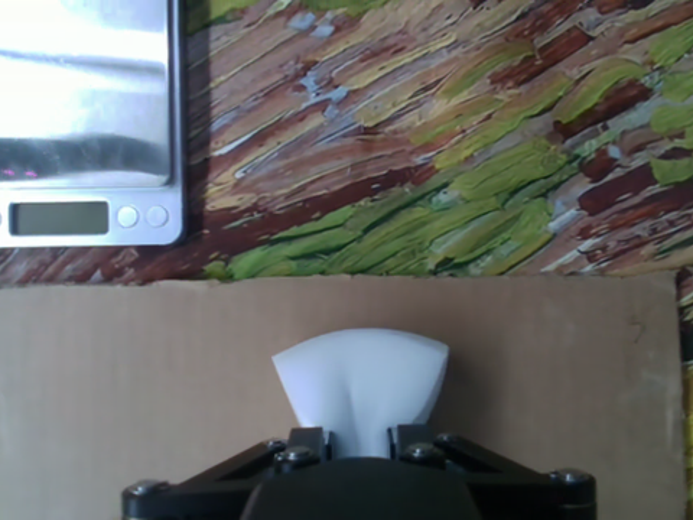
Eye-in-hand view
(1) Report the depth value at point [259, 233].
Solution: Point [259, 233] sits 0.29 m from the camera.
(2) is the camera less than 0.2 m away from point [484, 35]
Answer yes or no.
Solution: No
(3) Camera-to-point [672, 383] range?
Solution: The camera is separated from point [672, 383] by 0.28 m.
